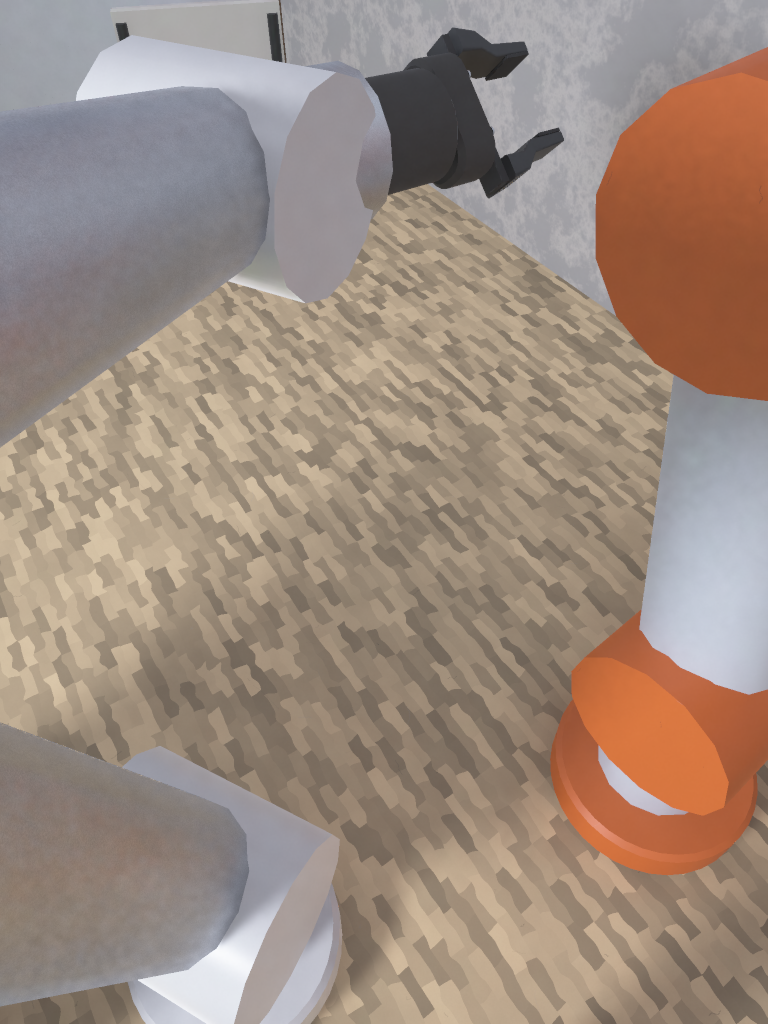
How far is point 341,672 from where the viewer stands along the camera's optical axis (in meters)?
0.654

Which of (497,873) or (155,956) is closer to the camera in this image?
(155,956)

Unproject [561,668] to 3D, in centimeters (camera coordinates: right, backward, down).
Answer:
(14.8, -65.3, 13.0)

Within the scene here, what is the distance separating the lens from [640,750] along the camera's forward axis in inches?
18.22

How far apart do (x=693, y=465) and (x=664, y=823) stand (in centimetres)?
30.7

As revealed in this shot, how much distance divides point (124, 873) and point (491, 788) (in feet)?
1.266

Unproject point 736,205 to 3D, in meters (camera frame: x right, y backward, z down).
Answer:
(0.112, -0.250, -0.098)

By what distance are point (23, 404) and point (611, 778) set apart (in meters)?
0.483

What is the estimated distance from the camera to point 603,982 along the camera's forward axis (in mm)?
505

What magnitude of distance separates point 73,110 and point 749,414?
26.3 cm

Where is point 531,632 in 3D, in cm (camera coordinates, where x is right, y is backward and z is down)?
(12.7, -67.7, 10.4)

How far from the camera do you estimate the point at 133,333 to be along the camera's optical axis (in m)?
0.243

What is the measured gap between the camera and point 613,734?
478 millimetres

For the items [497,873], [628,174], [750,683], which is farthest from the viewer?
[497,873]

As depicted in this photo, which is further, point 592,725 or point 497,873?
point 497,873

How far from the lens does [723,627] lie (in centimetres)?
38.7

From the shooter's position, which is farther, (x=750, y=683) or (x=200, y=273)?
(x=750, y=683)

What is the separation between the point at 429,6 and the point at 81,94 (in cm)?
84.2

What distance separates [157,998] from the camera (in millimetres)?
472

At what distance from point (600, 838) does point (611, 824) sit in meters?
0.014

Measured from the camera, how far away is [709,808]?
43.6 cm

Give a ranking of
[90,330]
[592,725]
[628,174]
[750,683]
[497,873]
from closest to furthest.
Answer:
[90,330] < [628,174] < [750,683] < [592,725] < [497,873]

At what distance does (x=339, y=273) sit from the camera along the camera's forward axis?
16.08 inches
